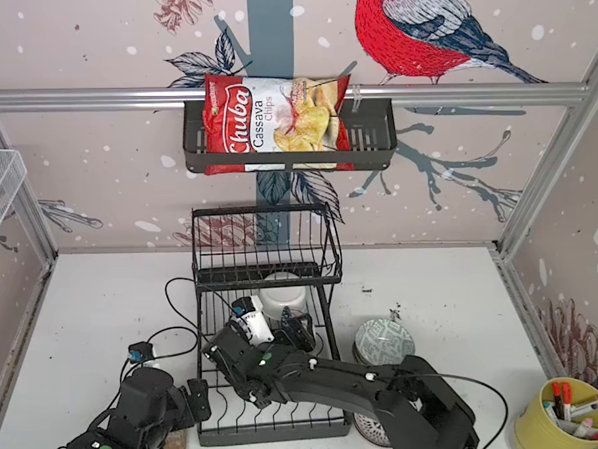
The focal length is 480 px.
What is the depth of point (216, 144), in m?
0.904
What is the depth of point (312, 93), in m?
0.862
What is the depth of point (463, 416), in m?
0.575
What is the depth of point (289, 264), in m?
1.158
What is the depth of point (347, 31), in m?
0.885
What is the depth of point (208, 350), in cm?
76.6
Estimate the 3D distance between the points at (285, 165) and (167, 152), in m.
0.301
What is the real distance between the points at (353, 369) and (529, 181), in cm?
79.6
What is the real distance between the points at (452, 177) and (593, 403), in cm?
56.7
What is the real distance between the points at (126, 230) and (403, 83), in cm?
73.8
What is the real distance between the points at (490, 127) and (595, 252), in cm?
33.2
